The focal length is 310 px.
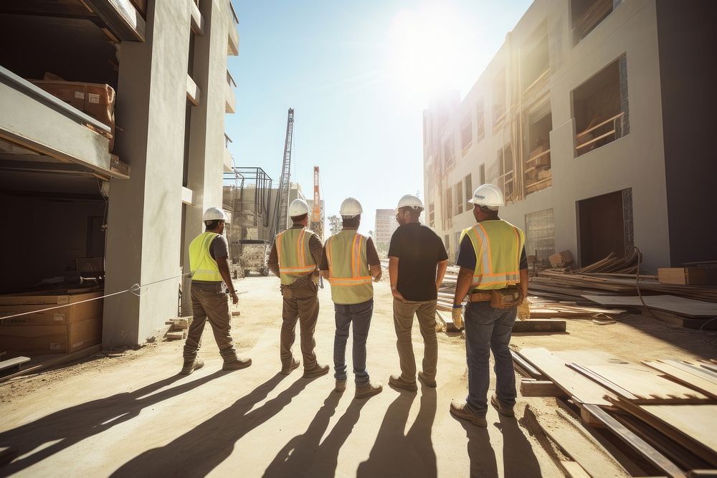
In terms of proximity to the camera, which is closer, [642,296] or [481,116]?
[642,296]

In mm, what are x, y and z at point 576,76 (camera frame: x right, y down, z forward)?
(8025, -5982, 11219)

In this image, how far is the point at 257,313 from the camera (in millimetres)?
7957

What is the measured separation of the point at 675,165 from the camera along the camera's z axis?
7.83m

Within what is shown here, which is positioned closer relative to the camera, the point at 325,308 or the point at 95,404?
the point at 95,404

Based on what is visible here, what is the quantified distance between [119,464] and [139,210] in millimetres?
4150

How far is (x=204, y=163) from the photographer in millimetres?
8102

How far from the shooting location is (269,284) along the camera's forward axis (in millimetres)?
15258

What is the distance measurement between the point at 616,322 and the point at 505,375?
540 cm

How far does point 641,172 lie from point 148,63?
1202cm

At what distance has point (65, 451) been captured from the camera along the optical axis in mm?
2424

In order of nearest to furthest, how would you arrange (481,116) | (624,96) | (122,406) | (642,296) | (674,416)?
(674,416), (122,406), (642,296), (624,96), (481,116)

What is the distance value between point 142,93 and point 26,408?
483cm

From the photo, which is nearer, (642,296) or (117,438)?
(117,438)

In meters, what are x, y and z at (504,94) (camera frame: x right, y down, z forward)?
(8.04, -7.99, 16.83)

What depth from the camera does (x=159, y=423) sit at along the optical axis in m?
2.82

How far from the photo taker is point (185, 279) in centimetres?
773

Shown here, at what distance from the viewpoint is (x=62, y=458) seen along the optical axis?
7.68 feet

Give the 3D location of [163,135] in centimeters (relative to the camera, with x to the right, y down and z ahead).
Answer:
(-372, -197, 582)

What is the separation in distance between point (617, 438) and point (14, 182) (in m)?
12.4

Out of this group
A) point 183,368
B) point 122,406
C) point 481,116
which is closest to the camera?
point 122,406

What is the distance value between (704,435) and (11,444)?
17.1 feet

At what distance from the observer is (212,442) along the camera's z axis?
98.1 inches
